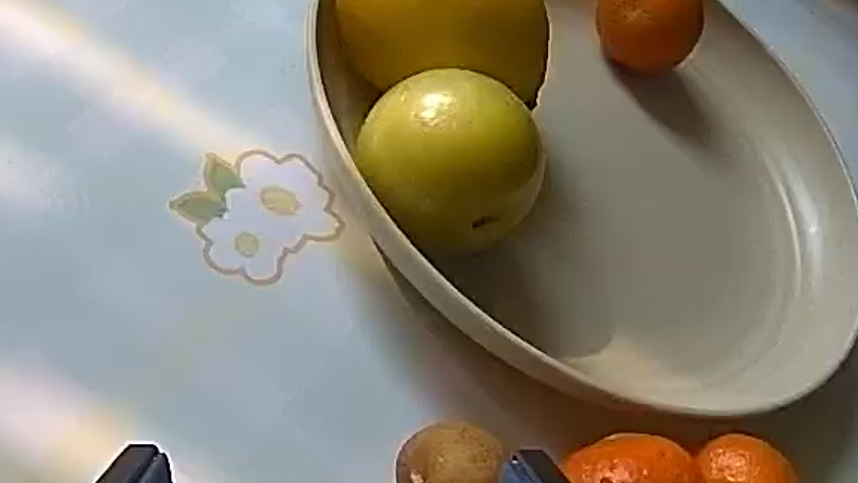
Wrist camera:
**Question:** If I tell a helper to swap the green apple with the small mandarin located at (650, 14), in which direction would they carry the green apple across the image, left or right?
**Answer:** Right

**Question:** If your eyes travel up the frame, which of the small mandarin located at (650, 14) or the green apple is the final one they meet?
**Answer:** The small mandarin

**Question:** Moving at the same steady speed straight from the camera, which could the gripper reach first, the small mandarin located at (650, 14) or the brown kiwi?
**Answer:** The brown kiwi

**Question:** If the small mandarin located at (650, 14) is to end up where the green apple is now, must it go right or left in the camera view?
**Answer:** Left

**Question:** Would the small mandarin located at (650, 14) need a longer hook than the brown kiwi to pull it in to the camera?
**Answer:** Yes

